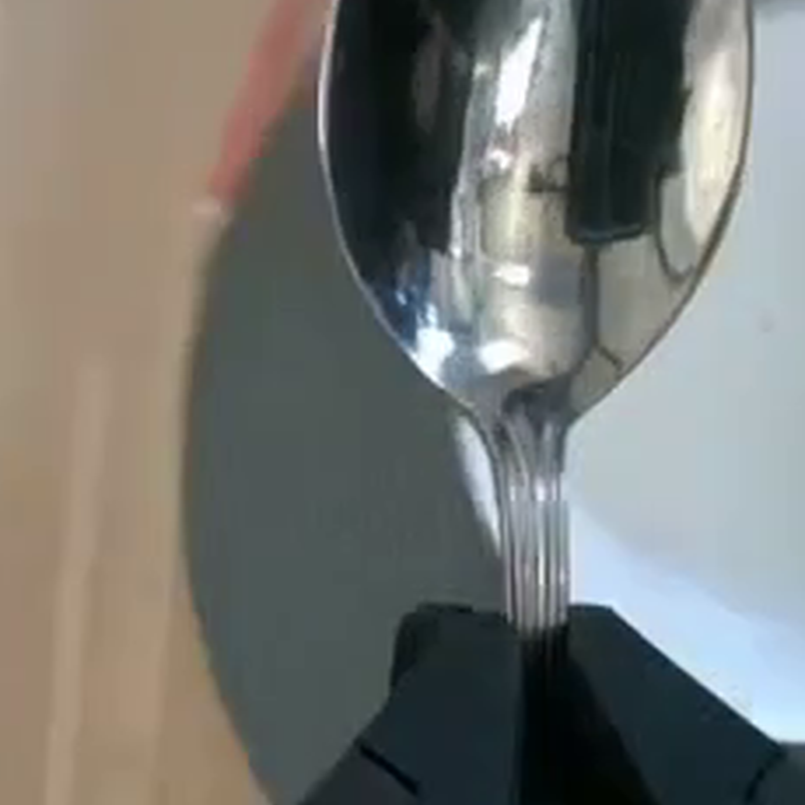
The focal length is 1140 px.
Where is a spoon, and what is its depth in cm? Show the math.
Position in the image: (537, 50)
Edge pixels: (351, 264), (705, 264)
Size in pixels = 705 - 351 = 354 px
True size ≈ 3.3 cm
Distance from the camera = focal length * true size / size in pixels = 1140 * 3.3 / 354 = 10.6 cm
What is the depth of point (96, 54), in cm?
40.3
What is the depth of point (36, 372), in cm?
40.4
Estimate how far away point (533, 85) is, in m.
0.103
